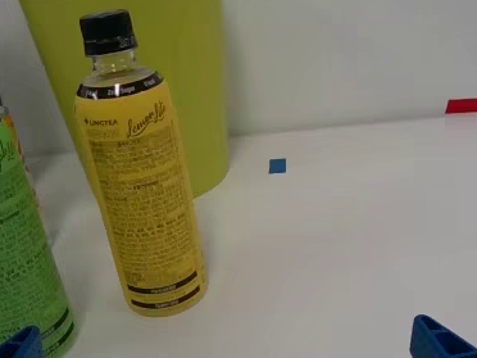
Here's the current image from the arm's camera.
> The light green bin at (180, 48) is how far from the camera? A rough figure will do. Say it as you would aloud.
forty-five centimetres
> The yellow bottle at (140, 189) is how far from the camera? A rough figure will do. Say it as you would aloud.
thirty-one centimetres
> Measured side to side, is the yellow bottle at (140, 189) larger than 3 centimetres?
yes
> How far apart, point to point, are the light green bin at (180, 48) and the yellow bottle at (140, 189)? A rough figure will do. Say it as you would aloud.
eighteen centimetres
> The yellow bottle at (140, 189): how long? A rough figure will do. Say it as you would aloud.
twenty-one centimetres
